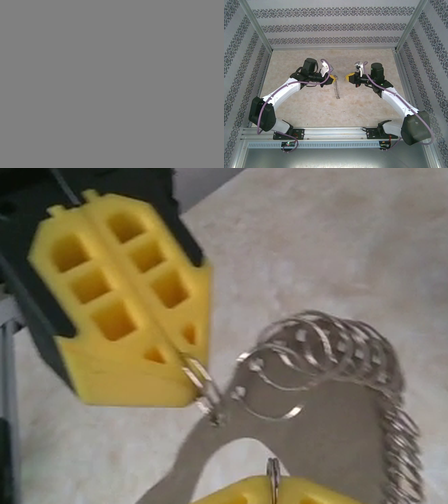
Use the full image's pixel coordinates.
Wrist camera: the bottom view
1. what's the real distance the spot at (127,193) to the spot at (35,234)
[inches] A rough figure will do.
approximately 1 in
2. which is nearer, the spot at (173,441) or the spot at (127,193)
the spot at (127,193)
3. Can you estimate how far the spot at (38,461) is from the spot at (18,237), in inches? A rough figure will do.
approximately 17 in
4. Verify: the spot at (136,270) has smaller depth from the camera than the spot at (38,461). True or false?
true
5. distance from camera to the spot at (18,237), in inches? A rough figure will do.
approximately 6 in
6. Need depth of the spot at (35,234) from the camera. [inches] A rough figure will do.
approximately 6 in
